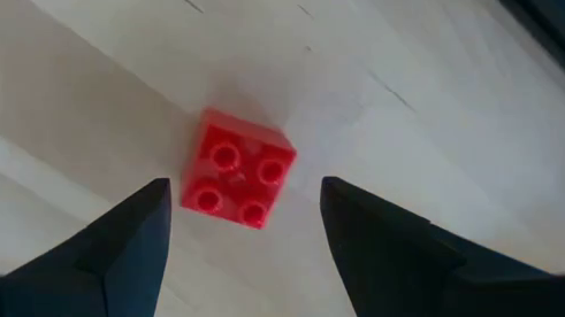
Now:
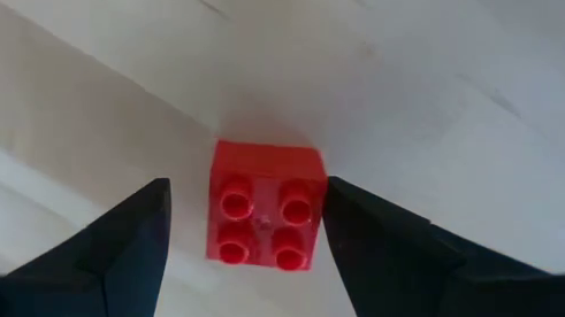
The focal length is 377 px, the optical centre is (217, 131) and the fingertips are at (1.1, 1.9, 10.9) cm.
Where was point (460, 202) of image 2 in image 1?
[380, 173]
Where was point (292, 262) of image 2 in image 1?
[256, 216]
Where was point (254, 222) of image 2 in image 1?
[232, 177]
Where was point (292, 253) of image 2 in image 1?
[258, 208]
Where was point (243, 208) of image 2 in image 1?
[228, 161]
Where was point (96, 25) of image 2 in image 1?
[87, 9]
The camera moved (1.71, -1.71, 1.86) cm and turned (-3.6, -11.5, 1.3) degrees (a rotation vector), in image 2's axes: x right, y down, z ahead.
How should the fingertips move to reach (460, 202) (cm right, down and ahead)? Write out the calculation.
Same point in image 1: (380, 173)
Lens distortion: small
Corrected for the turn = (380, 173) rotated by (3.6, 11.5, -1.3) degrees = (479, 148)
Disparity in y = 148 - 202 = -54 px
Pixels from centre = 148 - 131 = 17 px
Depth = (focal length * move down - pixels from centre * move ahead) / disparity = (377 * (-1.71) - 17 * 1.86) / (-54) = (-644.67 - 31.62) / (-54) = -676.29 / (-54) = 12.5 cm
Right of the camera: about 8.2 cm
Down from the camera: about 2.4 cm
Offset = (right, down, depth) - fingertips = (8.2, 2.4, 12.5) - (1.1, 1.9, 10.9) = (7.1, 0.5, 1.6) cm
Between the fingers? no
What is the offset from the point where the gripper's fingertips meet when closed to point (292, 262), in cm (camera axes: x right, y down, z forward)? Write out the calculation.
Same point in image 1: (256, 216)
Lens distortion: small
Corrected for the turn = (256, 216) rotated by (3.6, 11.5, -1.3) degrees = (336, 193)
Disparity in y = 193 - 262 = -69 px
Pixels from centre = 193 - 131 = 62 px
Depth = (focal length * move down - pixels from centre * move ahead) / disparity = (377 * (-1.71) - 62 * 1.86) / (-69) = (-644.67 - 115.32) / (-69) = -759.99 / (-69) = 11.0 cm
Right of the camera = (x - centre x) * depth / focal length = (292 - 217) * 11.0 / 377 = 2.2 cm
Down from the camera = (y - centre y) * depth / focal length = (262 - 131) * 11.0 / 377 = 3.8 cm
Offset = (right, down, depth) - fingertips = (2.2, 3.8, 11.0) - (1.1, 1.9, 10.9) = (1.1, 1.9, 0.1) cm
Between the fingers? no
